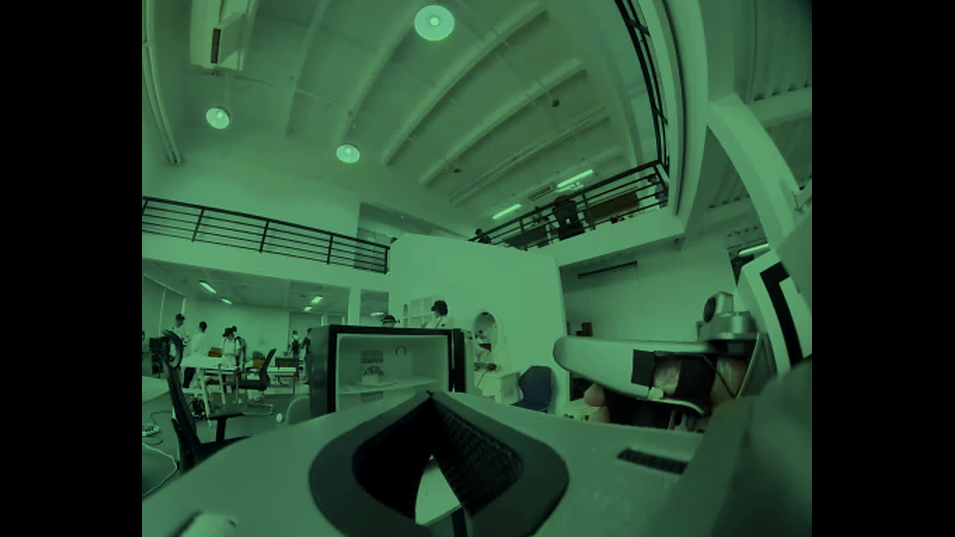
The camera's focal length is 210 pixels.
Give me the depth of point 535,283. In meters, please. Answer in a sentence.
From where the picture was taken, point 535,283 is about 2.56 m away.

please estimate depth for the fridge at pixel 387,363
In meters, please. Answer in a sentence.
The image puts the fridge at pixel 387,363 at a depth of 0.70 m.

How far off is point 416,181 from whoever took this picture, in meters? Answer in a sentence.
Along the camera's viewing axis, point 416,181 is 6.12 m out.

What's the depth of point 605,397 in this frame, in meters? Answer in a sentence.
From where the picture was taken, point 605,397 is about 0.12 m away.

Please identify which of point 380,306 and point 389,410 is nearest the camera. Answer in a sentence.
Between point 380,306 and point 389,410, the one more in the foreground is point 389,410.

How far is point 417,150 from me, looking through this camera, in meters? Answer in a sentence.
From where the picture was taken, point 417,150 is about 5.10 m away.

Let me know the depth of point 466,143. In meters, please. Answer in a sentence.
The depth at point 466,143 is 4.90 m.

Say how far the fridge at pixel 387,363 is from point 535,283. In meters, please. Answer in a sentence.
The distance of the fridge at pixel 387,363 from point 535,283 is about 2.14 m.

